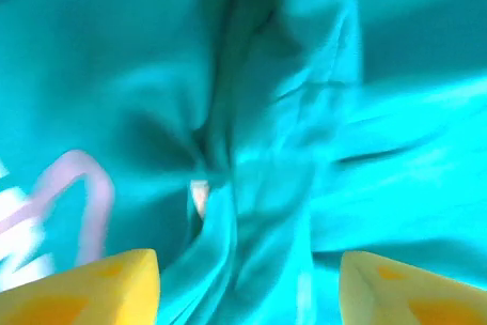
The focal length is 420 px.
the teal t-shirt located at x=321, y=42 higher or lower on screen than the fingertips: higher
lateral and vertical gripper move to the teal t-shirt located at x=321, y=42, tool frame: right: 2.7 cm, up: 2.7 cm
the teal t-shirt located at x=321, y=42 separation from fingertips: 9.5 cm
